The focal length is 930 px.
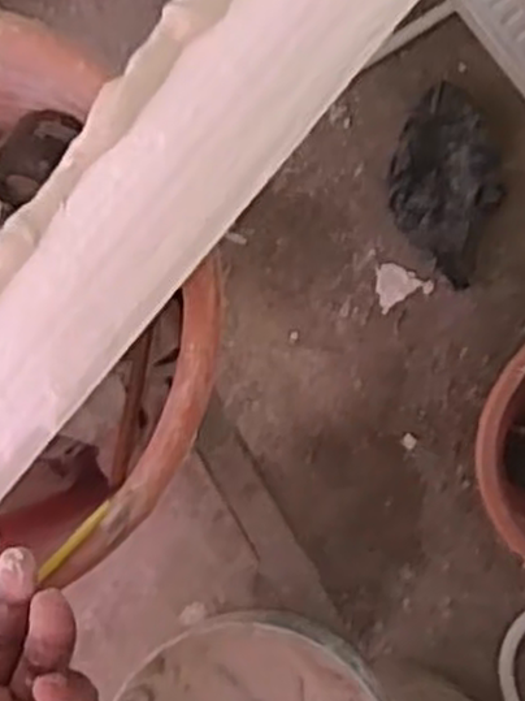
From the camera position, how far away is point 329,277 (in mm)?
1407

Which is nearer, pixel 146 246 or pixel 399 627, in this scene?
pixel 146 246

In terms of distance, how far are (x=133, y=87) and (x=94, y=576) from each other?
1.098 feet

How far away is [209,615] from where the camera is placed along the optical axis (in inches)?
23.33

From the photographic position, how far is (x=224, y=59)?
37.9cm

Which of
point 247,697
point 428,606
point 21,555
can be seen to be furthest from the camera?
point 428,606

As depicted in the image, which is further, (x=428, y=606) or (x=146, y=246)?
(x=428, y=606)

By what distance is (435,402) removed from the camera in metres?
1.37

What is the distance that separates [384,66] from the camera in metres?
1.39

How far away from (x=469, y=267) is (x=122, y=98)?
103.6 centimetres

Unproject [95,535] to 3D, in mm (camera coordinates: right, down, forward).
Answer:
(-73, 81, 401)

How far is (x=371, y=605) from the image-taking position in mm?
1355

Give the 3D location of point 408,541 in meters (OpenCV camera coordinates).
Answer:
(0.216, 0.284, 1.363)

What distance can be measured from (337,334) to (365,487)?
9.06 inches

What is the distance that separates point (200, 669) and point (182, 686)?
0.02 meters

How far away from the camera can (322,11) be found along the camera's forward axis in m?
0.37

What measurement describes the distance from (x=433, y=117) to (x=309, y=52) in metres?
1.02

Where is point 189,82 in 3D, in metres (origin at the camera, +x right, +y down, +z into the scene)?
(-0.029, -0.105, 0.382)

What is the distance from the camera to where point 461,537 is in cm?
134.2

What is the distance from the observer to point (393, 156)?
4.493 feet

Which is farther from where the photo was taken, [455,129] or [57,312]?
[455,129]

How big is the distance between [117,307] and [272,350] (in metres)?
1.02

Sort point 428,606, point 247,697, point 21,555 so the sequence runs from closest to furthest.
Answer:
point 21,555, point 247,697, point 428,606
